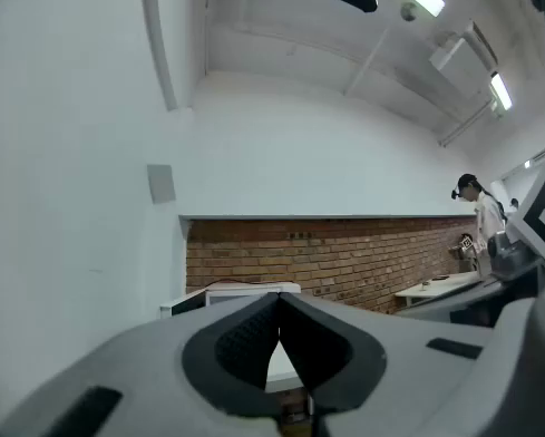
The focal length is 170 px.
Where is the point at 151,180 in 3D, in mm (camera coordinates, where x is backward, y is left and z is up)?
(-813, 682, 210)

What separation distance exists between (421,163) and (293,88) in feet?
6.089

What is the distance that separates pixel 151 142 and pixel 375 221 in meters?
1.813

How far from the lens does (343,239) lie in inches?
50.25

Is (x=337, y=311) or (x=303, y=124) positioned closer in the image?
(x=337, y=311)

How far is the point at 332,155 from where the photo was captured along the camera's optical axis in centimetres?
132.1

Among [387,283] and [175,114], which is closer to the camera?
[175,114]

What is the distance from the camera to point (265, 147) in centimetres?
120.4

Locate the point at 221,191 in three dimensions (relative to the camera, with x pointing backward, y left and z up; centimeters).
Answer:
(-103.7, 32.7, 17.3)

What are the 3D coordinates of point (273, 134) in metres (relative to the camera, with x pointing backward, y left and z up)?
(-1.261, -0.007, 0.679)

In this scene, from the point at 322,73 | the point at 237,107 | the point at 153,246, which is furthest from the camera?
the point at 322,73

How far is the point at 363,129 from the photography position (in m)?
1.560

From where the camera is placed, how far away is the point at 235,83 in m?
1.406

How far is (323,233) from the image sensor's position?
125.9 cm

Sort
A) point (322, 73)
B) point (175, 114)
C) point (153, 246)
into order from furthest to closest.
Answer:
point (322, 73), point (175, 114), point (153, 246)

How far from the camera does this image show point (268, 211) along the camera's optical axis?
3.495 ft

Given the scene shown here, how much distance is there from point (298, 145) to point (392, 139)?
1352 millimetres

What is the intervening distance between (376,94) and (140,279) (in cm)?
307.1

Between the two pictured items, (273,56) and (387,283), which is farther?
(273,56)

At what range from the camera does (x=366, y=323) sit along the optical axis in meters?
0.064

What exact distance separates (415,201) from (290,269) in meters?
1.468

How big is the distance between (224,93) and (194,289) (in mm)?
1671

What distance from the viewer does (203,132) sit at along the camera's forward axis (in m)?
1.138
